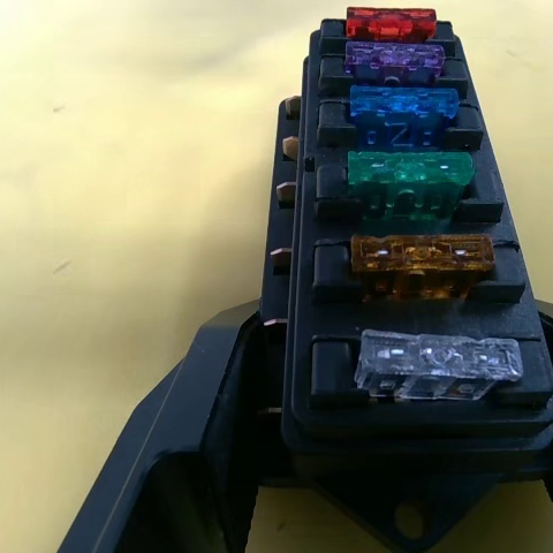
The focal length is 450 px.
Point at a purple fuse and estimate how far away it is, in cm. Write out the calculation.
Pixel: (372, 62)
Endpoints: (346, 62), (441, 65)
Size in the image = √((441 − 346)² + (65 − 62)²) = 95 px
Physical size ≈ 2.1 cm
Distance from the camera = focal length × physical size / size in the image = 450 × 2.1 / 95 = 9.9 cm
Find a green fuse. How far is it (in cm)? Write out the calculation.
Pixel: (413, 184)
Endpoints: (349, 185), (465, 186)
Size in the image = √((465 − 349)² + (186 − 185)²) = 116 px
Physical size ≈ 1.9 cm
Distance from the camera = focal length × physical size / size in the image = 450 × 1.9 / 116 = 7.4 cm
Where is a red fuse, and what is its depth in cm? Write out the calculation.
Pixel: (366, 23)
Endpoints: (346, 23), (436, 26)
Size in the image = √((436 − 346)² + (26 − 23)²) = 90 px
Physical size ≈ 2.2 cm
Distance from the camera = focal length × physical size / size in the image = 450 × 2.2 / 90 = 11.0 cm
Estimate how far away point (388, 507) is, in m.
0.068
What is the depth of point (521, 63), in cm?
17.0
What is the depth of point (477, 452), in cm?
6.3
